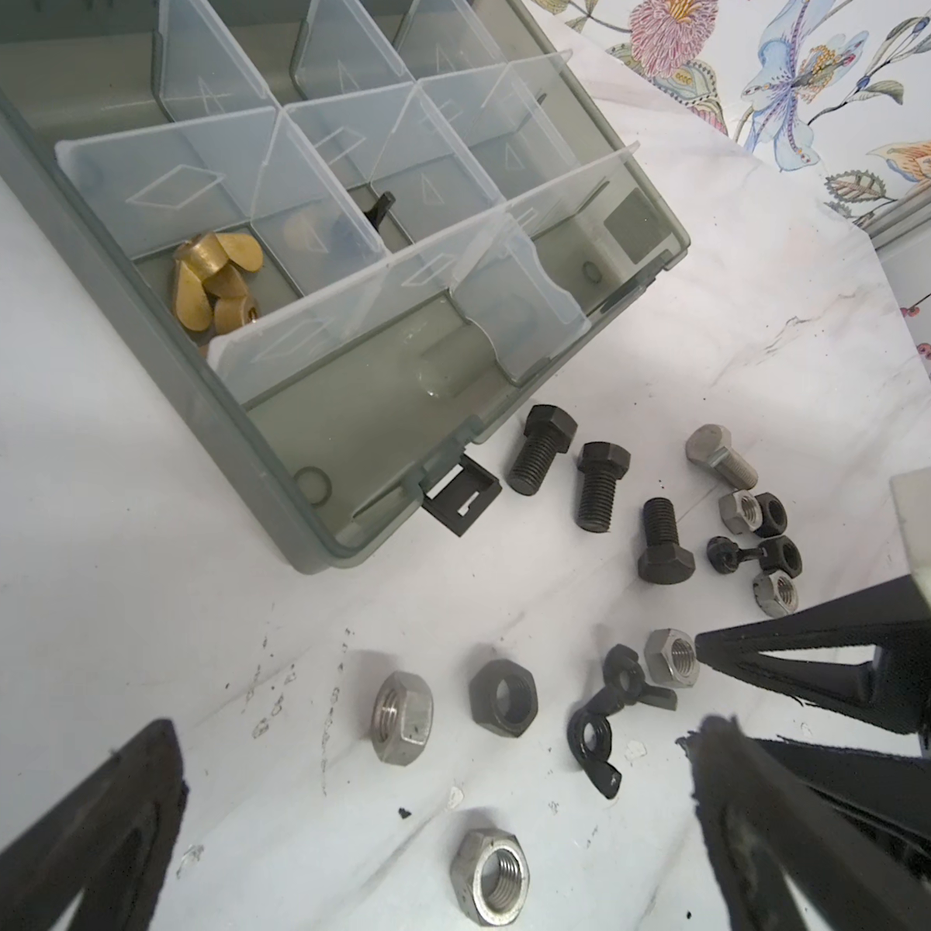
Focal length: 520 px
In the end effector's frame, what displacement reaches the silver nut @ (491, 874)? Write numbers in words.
Two centimetres right, eleven centimetres down and four centimetres forward
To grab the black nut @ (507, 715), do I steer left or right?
Right
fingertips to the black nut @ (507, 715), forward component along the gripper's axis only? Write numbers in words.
Seven centimetres
